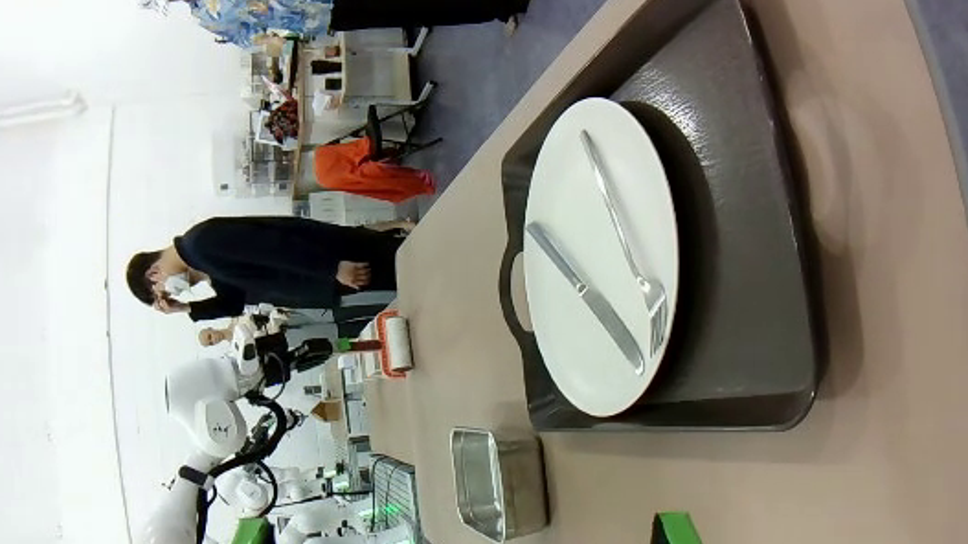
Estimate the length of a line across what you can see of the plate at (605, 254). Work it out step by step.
Physical size ≈ 25.6 cm
Edges: (601, 98), (601, 416)
Size in the image = 416 - 98 = 318 px
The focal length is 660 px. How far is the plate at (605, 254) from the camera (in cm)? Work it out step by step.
Depth = focal length * physical size / size in the image = 660 * 25.6 / 318 = 53.1 cm
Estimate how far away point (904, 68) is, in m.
0.254
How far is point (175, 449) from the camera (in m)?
4.095
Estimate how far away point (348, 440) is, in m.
4.385
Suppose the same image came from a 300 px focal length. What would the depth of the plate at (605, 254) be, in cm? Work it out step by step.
Depth = focal length * physical size / size in the image = 300 * 25.6 / 318 = 24.2 cm
